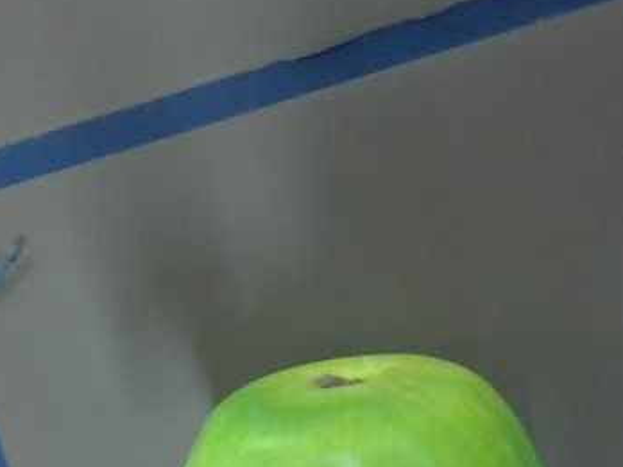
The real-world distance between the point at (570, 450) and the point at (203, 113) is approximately 126 mm.
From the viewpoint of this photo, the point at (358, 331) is 209 mm away.
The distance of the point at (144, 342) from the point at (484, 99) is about 105 mm.
